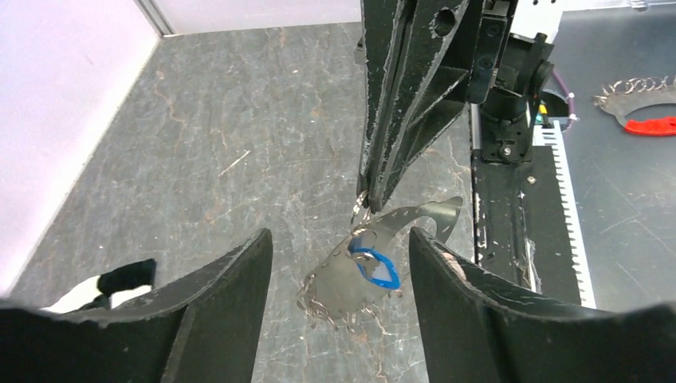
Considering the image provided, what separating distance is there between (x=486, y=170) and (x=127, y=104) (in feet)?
2.38

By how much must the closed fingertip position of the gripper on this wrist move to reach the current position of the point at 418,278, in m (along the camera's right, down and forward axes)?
(0.030, 0.014, -0.019)

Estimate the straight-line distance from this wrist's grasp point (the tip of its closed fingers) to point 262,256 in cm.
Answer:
3.5

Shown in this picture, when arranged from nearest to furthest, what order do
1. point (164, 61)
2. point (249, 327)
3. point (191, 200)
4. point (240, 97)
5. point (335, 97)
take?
point (249, 327)
point (191, 200)
point (335, 97)
point (240, 97)
point (164, 61)

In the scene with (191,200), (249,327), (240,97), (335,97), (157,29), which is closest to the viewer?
(249,327)

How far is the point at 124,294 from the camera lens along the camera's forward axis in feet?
1.60

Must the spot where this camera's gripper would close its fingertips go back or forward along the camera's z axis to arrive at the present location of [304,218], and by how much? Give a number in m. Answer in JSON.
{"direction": "forward", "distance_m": 0.370}

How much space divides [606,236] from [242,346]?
1.601 ft

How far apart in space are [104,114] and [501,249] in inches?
31.03

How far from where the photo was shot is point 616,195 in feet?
1.49

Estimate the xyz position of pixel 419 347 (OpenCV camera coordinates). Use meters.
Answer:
(0.090, 0.184, 0.407)

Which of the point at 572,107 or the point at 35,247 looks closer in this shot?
the point at 572,107

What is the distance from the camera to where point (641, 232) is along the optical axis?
427 mm

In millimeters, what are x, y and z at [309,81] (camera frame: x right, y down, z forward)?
(-65, -214, 666)

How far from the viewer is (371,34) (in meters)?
0.14

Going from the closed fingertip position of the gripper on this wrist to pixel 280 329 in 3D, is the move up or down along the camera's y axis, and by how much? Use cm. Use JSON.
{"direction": "down", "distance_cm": 15.9}

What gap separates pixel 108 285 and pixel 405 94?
21.35 inches

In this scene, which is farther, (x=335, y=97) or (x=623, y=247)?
(x=335, y=97)

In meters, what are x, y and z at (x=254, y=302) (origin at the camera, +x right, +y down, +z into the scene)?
(-0.030, 0.038, 0.118)

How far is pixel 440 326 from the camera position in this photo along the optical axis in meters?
0.10

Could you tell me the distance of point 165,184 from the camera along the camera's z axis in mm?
597

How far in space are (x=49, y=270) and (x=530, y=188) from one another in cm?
74.9

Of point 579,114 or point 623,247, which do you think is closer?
point 623,247

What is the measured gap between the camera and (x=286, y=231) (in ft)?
1.68

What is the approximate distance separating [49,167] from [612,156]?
0.93 metres

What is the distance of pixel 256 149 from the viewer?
1.976ft

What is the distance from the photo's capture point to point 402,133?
14.5 cm
